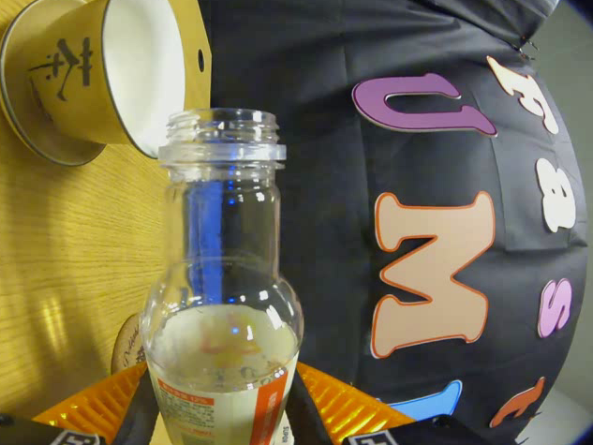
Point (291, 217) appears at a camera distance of 0.51 metres.
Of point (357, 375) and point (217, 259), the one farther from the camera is point (357, 375).
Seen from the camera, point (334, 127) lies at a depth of 0.54 metres.
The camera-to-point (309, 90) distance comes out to 0.55 metres.
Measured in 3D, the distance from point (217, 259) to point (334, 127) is 0.52 metres.
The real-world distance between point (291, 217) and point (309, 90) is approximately 0.29 metres.
